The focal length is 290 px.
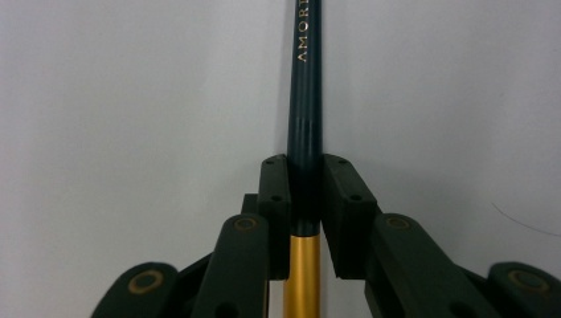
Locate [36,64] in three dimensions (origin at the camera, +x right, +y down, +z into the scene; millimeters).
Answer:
(-91, -36, 107)

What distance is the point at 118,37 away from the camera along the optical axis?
10.4 cm

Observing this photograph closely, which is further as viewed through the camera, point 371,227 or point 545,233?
point 545,233

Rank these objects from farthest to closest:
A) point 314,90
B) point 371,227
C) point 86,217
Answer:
point 86,217 → point 314,90 → point 371,227

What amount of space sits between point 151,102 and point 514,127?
134 mm

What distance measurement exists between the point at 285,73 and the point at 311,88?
0.51 inches

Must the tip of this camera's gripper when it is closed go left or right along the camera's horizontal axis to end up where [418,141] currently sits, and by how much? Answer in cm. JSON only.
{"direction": "right", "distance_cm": 4.2}

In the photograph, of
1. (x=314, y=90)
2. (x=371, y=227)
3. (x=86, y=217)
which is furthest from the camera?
(x=86, y=217)

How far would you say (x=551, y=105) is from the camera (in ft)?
0.34

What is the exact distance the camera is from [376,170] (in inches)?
4.27

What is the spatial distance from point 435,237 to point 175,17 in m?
0.13

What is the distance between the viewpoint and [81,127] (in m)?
0.11

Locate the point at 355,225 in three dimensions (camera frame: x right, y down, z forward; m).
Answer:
(0.019, 0.016, 0.071)

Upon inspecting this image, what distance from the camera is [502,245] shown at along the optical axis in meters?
0.11

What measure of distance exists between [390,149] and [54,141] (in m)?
0.13

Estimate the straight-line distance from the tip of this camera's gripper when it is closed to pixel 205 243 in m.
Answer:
0.05

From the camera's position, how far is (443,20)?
98mm

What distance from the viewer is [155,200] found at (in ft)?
0.37

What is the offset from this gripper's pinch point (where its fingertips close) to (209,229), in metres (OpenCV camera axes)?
(-0.038, 0.021, 0.002)

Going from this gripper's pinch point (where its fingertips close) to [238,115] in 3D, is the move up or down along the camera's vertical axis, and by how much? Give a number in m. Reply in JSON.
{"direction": "up", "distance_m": 0.024}

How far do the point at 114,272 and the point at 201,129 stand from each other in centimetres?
7.3

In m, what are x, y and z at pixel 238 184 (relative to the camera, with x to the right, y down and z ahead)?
(-0.016, 0.010, 0.112)

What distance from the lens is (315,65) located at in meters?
0.09

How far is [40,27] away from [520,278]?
0.519ft

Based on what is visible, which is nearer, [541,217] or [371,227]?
[371,227]

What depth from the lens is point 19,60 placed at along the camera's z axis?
0.350ft

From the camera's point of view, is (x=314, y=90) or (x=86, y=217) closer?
(x=314, y=90)
